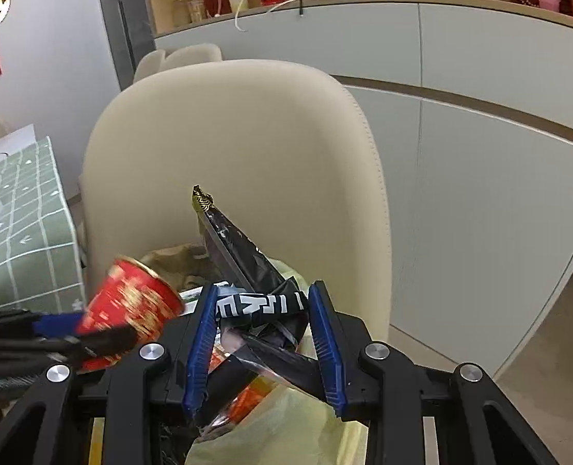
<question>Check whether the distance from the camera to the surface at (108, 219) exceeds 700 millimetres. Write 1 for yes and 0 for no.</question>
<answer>0</answer>
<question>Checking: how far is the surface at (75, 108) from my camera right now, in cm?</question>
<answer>172.5 centimetres</answer>
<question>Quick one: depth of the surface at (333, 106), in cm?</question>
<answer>23.6 centimetres</answer>
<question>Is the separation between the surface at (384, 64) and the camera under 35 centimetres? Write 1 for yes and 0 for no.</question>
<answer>0</answer>
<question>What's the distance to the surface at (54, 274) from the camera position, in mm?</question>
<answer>275 millimetres</answer>
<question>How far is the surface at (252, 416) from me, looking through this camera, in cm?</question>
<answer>18.0 centimetres</answer>
